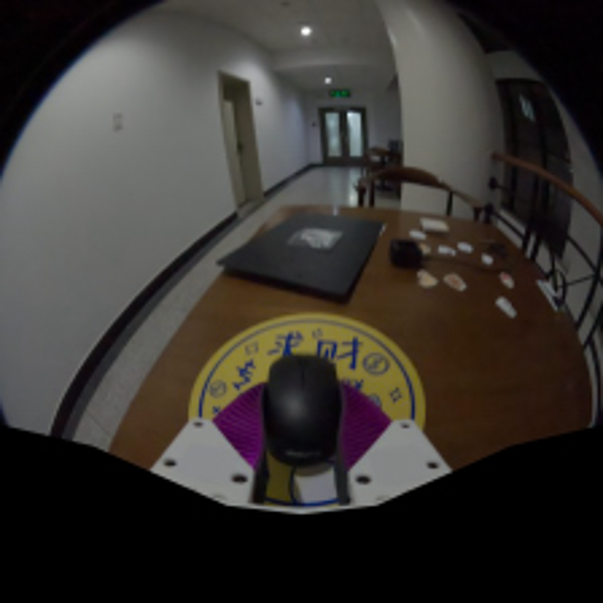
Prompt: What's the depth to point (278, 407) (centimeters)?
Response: It's about 12.4 cm away.

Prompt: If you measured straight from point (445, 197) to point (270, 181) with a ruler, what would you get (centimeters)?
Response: It's about 309.0 cm.

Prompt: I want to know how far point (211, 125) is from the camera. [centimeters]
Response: It's 182.5 cm away.

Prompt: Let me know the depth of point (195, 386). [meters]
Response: The camera is 0.215 m from point (195, 386).

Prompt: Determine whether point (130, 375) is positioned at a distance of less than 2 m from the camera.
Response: yes

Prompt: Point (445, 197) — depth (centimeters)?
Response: The depth is 136.8 cm.

